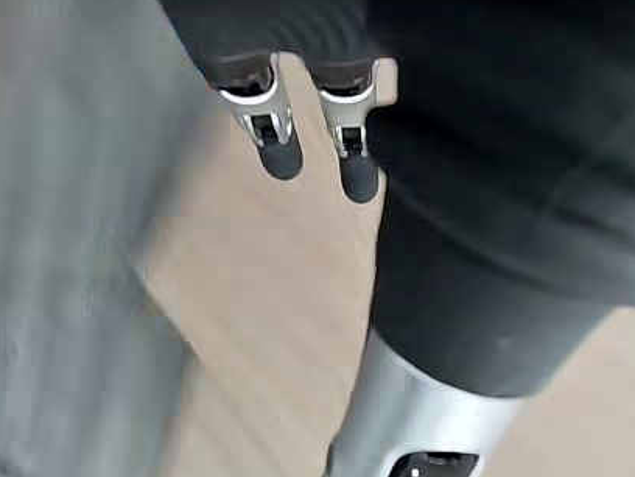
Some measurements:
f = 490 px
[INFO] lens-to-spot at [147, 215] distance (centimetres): 72.5
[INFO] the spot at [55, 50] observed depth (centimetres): 61.9
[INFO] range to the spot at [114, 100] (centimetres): 66.5
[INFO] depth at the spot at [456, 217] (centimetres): 6.0
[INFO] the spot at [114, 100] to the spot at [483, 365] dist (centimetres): 67.7
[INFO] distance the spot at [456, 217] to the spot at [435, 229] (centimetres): 0.5
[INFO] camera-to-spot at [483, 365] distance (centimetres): 6.7
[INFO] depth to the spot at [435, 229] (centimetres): 6.4
